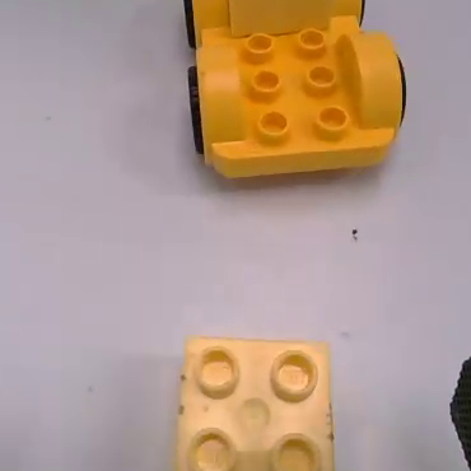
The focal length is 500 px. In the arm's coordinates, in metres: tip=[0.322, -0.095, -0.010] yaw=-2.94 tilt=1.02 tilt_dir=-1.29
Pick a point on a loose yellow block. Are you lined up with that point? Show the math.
Loose yellow block: at (253, 438)
Spot straight below the gripper: (222, 397)
Offset right in the image ≈ 0.007 m
Offset up in the image ≈ -0.007 m
Image right, in the arm's axes = (cos(yaw), sin(yaw)) = (cos(-2.94), sin(-2.94)) = (-0.980, -0.200)
Image up, in the arm's axes = (-sin(yaw), cos(yaw)) = (0.200, -0.980)
Move = offset right × image right + offset up × image up = 0.007 × (-0.980, -0.200) + (-0.007) × (0.200, -0.980) = (-0.008, 0.005) m
Goal = tip + move = (0.322, -0.095) + (-0.008, 0.005) = (0.314, -0.090) m
Length of the move = √((-0.008)² + 0.005²) = 0.009 m
Lined up (within 0.02 m)? 0.009 < 0.02, so yes
